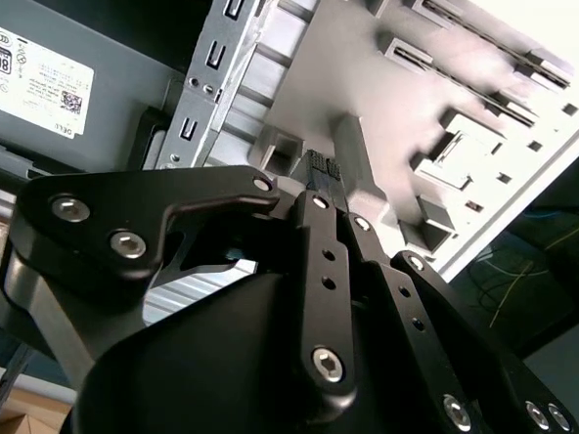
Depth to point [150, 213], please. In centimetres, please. About 8.4 centimetres
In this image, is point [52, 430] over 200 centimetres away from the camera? Nope
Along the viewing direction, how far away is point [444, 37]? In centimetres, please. About 30.8 centimetres
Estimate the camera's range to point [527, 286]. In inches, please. About 60.6 inches
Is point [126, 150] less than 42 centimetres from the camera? Yep
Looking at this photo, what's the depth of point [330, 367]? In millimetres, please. About 66 millimetres
